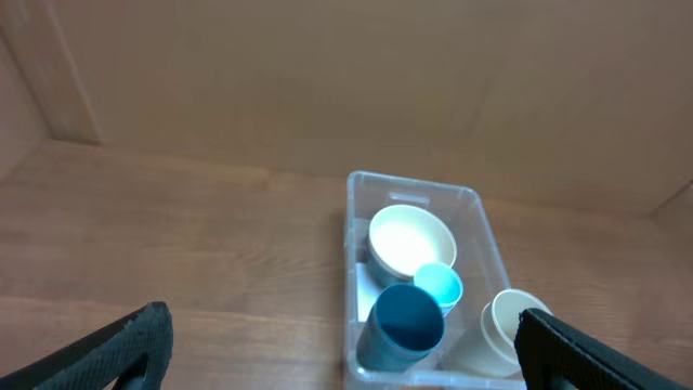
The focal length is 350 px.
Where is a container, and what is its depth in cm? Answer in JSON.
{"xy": [376, 191], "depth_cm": 72.2}
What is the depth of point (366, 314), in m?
0.64
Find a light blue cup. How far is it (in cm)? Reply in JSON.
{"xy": [436, 280], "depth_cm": 56.6}
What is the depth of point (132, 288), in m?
0.59
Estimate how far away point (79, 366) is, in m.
0.06
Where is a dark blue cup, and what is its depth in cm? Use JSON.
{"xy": [403, 332], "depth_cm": 50.8}
